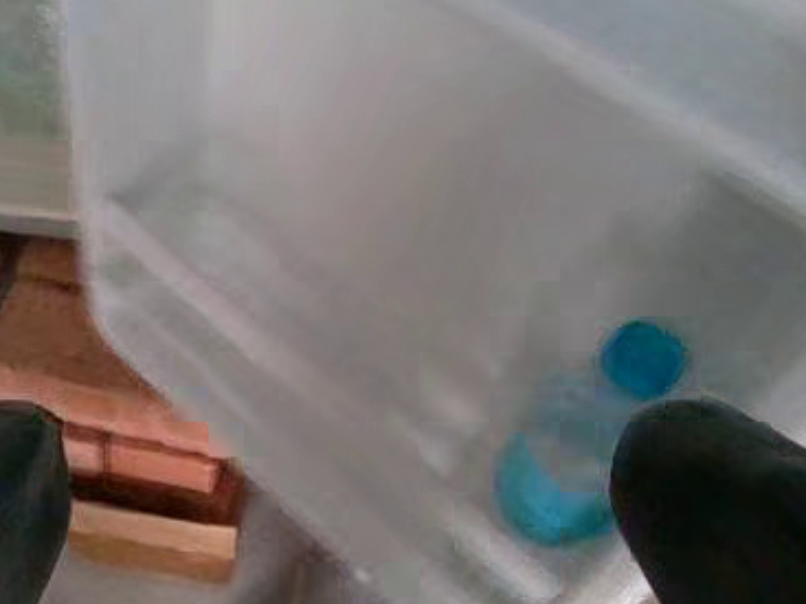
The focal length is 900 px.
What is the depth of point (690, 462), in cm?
9.0
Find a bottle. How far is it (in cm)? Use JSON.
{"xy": [554, 464], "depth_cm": 40.0}
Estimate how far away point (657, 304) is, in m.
0.359
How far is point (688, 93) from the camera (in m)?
0.255
